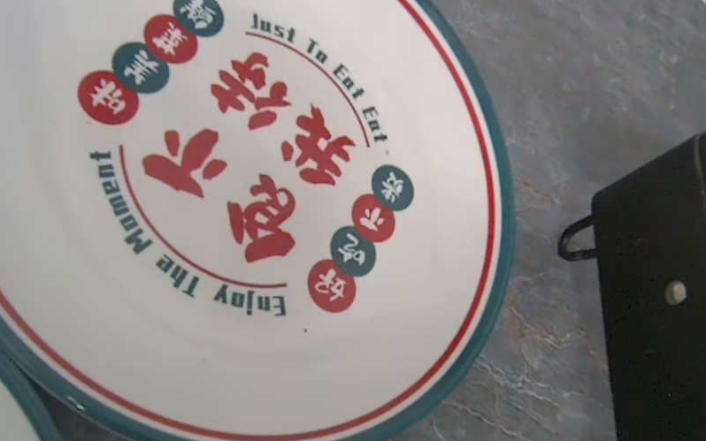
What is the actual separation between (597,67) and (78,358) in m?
0.299

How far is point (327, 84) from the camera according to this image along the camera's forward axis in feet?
0.799

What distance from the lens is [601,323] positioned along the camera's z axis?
0.271 m

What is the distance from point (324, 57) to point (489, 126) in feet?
0.243

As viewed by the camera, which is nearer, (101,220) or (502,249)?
(101,220)

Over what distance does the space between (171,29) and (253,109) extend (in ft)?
0.130

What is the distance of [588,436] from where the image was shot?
9.69 inches

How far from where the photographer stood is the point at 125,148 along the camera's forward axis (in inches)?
7.87

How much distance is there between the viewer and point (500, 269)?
0.747 feet

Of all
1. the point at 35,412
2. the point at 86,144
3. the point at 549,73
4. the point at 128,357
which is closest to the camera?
the point at 35,412

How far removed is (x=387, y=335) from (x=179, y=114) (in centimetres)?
10.4

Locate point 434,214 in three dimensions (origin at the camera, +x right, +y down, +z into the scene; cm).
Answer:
(3.3, -0.2, 23.9)

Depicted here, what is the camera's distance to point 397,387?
195 millimetres

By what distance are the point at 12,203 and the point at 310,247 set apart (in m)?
0.095

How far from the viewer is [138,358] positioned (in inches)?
6.85

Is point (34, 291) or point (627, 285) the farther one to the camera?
point (627, 285)

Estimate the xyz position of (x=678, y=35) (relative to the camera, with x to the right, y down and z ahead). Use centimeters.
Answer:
(20.6, -10.9, 38.2)

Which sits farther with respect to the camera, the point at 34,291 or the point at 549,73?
the point at 549,73

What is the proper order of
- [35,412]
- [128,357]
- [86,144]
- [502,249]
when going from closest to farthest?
[35,412] → [128,357] → [86,144] → [502,249]

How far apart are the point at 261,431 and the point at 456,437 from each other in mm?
82

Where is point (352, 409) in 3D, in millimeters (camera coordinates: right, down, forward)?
(0, 57, 187)

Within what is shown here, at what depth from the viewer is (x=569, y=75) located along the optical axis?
1.064 feet

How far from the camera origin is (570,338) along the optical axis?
259 mm
